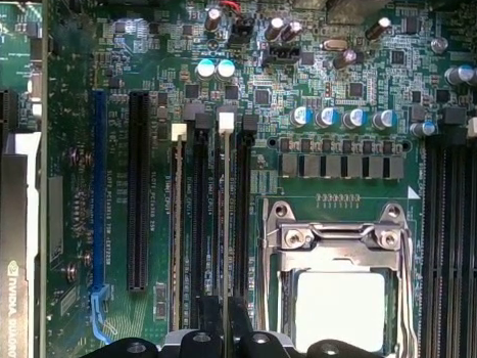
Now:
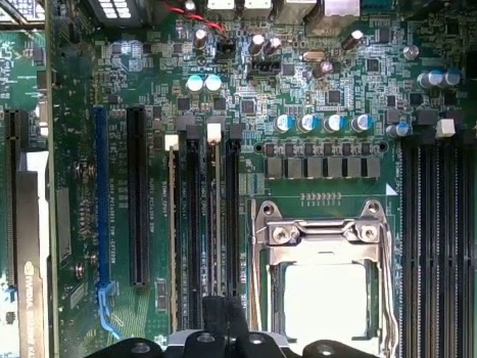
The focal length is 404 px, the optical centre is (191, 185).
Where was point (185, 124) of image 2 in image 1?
[194, 112]
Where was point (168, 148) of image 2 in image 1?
[175, 138]
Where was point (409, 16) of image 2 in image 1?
[438, 6]
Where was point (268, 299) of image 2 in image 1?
[278, 308]
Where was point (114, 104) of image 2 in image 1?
[115, 89]
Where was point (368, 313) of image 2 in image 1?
[385, 326]
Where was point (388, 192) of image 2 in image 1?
[410, 196]
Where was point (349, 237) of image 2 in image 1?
[368, 243]
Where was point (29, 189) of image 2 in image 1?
[16, 176]
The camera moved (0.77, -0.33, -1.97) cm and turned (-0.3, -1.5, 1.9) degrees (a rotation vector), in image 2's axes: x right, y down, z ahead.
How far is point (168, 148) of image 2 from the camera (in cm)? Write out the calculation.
In image 1: (175, 138)
Lens distortion: small
Corrected for the turn = (175, 138) rotated by (0.3, 1.5, -1.9) degrees = (184, 136)
Parallax in x = 184 − 168 = 16 px
Pixels from centre = 184 − 191 = -7 px
Depth = (focal length × move right − pixels from centre × move ahead) / parallax = (404 × 0.77 − (-7) × (-1.97)) / 16 = (311.08 − 13.79) / 16 = 297.29 / 16 = 18.6 cm
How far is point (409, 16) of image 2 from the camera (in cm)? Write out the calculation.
In image 1: (438, 6)
Lens distortion: small
Corrected for the turn = (438, 6) rotated by (0.3, 1.5, -1.9) degrees = (447, -8)
Parallax in x = 447 − 409 = 38 px
Pixels from centre = 447 − 191 = 256 px
Depth = (focal length × move right − pixels from centre × move ahead) / parallax = (404 × 0.77 − 256 × (-1.97)) / 38 = (311.08 − (-504.32)) / 38 = 815.4 / 38 = 21.5 cm
